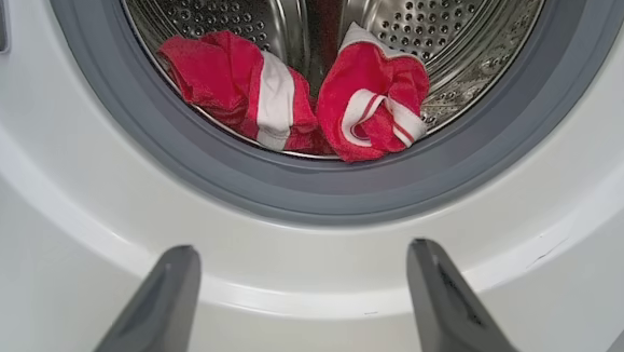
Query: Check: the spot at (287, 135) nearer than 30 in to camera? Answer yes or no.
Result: Yes.
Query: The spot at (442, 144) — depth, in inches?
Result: The camera is 14.8 in from the spot at (442, 144).
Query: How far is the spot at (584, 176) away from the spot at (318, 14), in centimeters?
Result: It comes to 36.2 cm.
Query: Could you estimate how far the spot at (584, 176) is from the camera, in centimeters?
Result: Close to 35.6 cm.
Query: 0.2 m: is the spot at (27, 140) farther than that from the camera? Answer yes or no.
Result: Yes.
